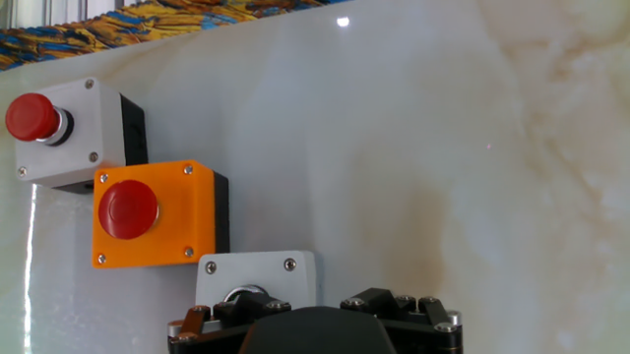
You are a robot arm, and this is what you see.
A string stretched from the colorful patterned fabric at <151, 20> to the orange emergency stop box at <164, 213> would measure 21.4cm.
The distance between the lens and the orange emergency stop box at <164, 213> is 31.1cm.
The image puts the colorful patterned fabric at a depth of 42.2cm.
